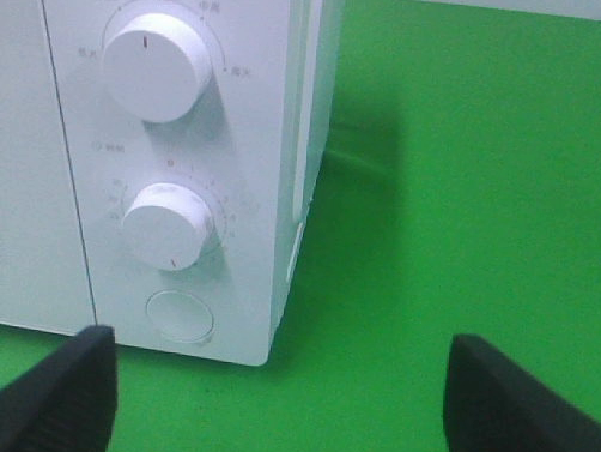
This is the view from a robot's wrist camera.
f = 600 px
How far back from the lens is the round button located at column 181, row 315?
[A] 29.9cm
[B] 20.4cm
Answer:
A
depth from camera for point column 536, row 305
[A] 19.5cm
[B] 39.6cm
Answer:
B
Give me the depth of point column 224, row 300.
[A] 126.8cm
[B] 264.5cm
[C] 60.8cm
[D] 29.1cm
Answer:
D
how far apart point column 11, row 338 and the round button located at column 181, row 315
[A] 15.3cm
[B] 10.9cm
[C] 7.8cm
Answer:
B
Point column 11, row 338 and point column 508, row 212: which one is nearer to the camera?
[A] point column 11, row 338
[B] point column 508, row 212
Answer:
A
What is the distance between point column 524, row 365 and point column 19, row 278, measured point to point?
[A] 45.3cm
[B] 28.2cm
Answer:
B
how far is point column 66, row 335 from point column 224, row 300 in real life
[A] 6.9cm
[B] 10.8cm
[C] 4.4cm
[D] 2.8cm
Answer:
B
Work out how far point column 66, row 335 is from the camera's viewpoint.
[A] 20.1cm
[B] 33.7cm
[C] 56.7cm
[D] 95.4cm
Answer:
B
